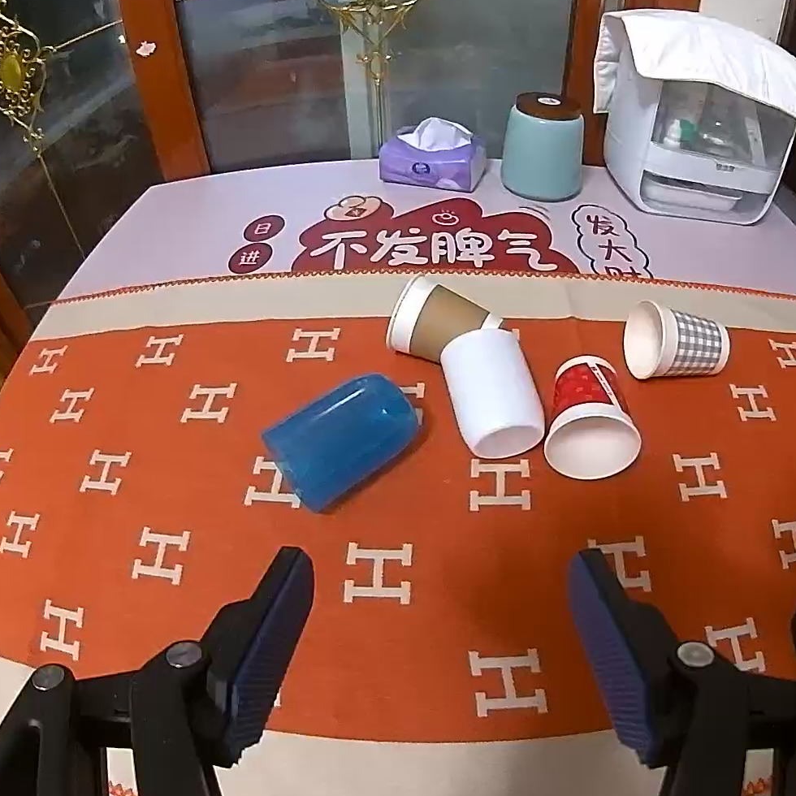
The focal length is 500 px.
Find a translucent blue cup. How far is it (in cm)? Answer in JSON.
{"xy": [363, 425], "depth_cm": 35.8}
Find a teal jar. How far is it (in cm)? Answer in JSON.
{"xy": [543, 131], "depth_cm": 56.1}
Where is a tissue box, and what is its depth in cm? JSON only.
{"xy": [448, 168], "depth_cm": 62.7}
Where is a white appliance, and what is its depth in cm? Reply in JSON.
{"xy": [706, 101], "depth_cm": 50.9}
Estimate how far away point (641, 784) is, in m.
0.248
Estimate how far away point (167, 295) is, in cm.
52.0
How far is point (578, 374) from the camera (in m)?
0.382
